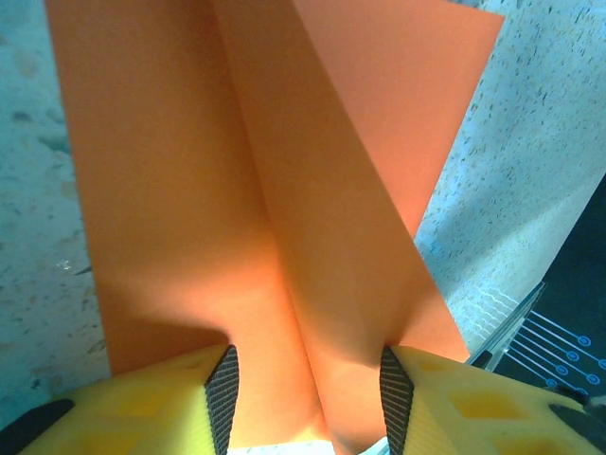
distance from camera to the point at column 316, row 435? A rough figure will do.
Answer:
0.17 m
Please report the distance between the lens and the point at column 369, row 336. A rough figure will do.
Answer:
0.10 m
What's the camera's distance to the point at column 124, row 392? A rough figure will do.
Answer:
0.07 m
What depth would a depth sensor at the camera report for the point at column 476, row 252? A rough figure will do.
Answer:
0.21 m
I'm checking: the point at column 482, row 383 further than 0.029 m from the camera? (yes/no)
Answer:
yes
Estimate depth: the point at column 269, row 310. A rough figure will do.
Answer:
0.10 m
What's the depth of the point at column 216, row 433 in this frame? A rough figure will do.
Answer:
0.08 m
